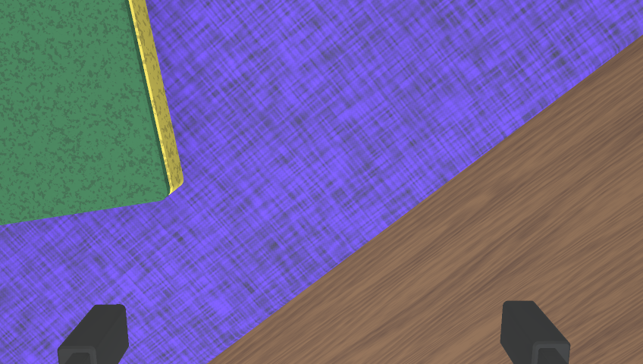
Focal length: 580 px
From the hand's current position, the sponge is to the left.
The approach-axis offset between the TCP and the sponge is 6.7 cm.
